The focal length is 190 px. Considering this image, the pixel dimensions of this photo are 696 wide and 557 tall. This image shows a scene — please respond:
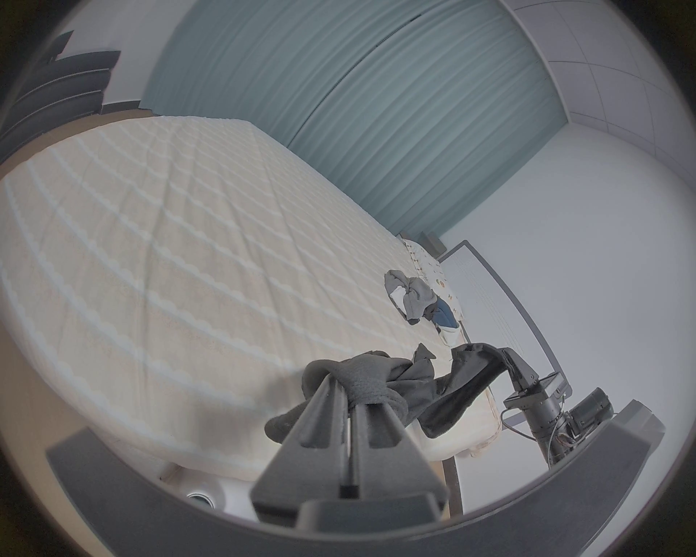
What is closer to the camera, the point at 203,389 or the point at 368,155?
the point at 203,389

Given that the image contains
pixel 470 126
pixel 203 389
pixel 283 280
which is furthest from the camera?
pixel 470 126

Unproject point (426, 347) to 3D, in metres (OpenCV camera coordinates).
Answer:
(0.300, 0.262, 0.658)

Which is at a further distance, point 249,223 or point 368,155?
point 368,155

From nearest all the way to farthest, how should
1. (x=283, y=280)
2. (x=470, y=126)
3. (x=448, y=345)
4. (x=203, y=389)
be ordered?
1. (x=203, y=389)
2. (x=283, y=280)
3. (x=448, y=345)
4. (x=470, y=126)

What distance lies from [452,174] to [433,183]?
0.694 ft

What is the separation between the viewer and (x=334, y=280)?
0.512m

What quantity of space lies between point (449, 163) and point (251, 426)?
2005 millimetres

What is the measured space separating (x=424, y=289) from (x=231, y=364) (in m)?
0.693

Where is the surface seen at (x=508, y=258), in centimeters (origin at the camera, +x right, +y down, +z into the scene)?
(124.8, -16.0, 118.3)

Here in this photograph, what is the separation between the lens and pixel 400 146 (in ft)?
4.311

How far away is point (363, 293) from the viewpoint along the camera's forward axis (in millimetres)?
572

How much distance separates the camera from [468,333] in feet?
3.818

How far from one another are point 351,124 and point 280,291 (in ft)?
4.856

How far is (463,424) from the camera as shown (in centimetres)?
49.6

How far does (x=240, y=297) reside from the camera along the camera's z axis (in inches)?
11.18

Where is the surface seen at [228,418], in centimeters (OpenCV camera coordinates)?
(-14.1, 16.7, 16.9)

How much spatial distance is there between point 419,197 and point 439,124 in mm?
673

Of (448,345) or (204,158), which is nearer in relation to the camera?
(204,158)

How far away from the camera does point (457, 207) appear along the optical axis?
168.2cm

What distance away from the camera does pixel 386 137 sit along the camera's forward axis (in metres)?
1.268

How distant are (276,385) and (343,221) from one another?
773mm

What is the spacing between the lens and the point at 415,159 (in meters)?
1.387
